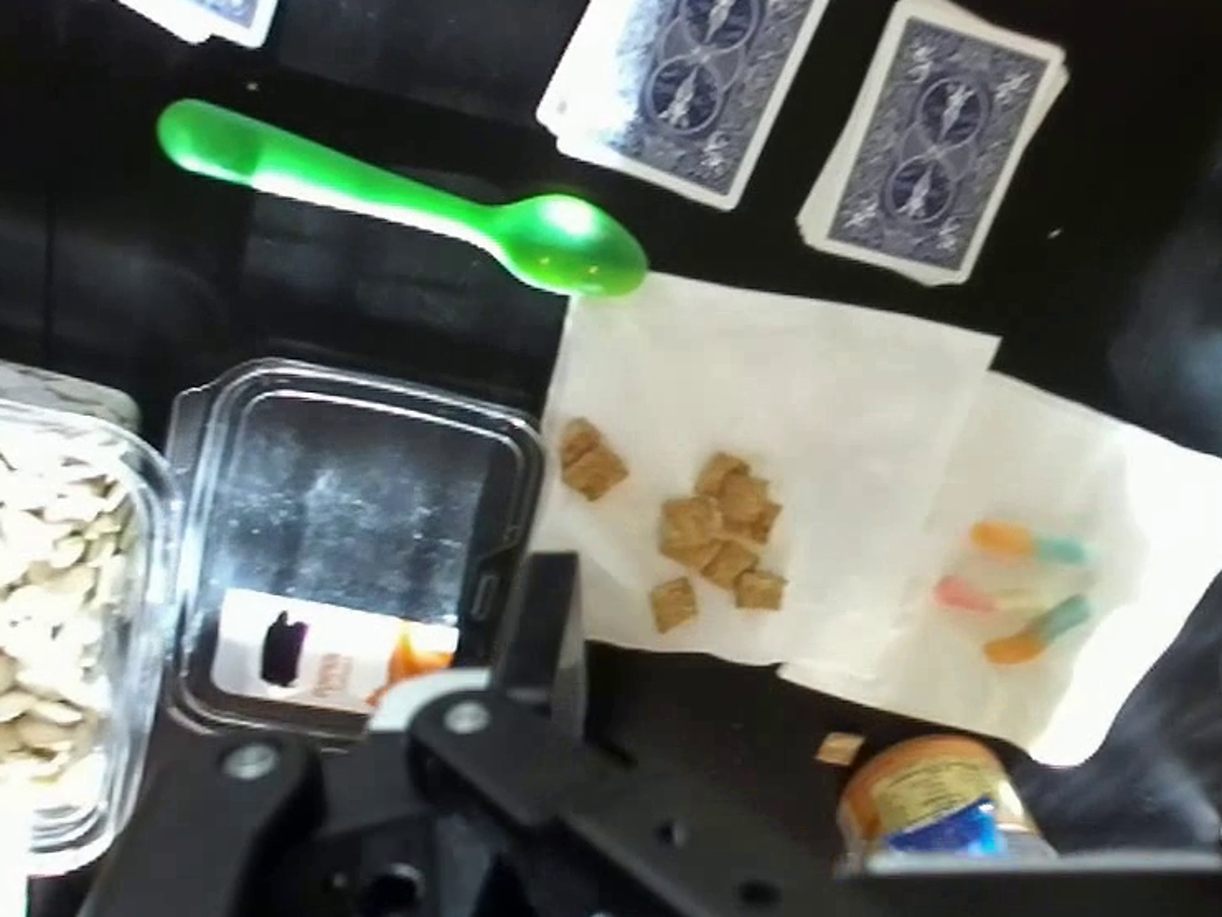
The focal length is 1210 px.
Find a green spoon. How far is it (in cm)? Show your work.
Pixel: (373, 190)
Edges: (158, 141), (647, 266)
Size in pixels = sqrt((647 - 158)^2 + (266 - 141)^2) = 505 px
True size ≈ 16.1 cm
Distance = focal length * true size / size in pixels = 1210 * 16.1 / 505 = 38.6 cm
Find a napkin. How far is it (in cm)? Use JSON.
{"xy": [795, 362], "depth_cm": 45.9}
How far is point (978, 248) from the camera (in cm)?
44.8
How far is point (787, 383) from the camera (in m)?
0.464
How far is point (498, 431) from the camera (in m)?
0.453
